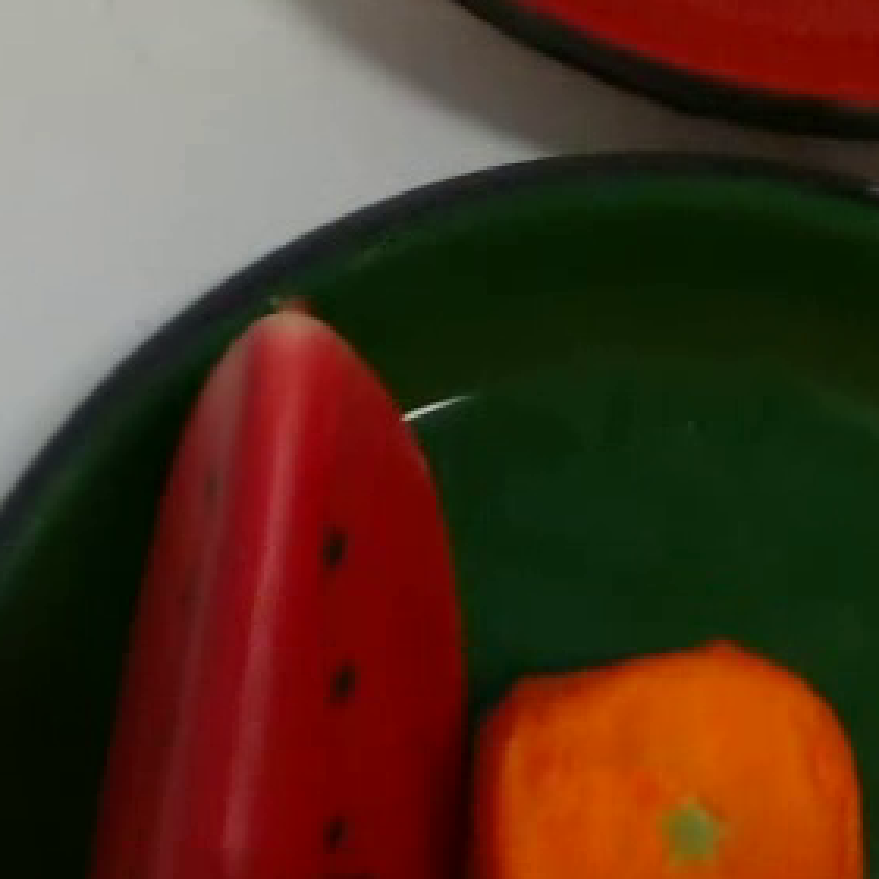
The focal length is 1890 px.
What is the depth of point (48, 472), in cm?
25.8
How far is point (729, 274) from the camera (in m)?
0.276
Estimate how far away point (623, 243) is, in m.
0.273
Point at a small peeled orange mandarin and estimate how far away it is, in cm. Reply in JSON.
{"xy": [670, 849], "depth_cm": 23.7}
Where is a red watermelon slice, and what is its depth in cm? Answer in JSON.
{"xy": [271, 789], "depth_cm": 21.2}
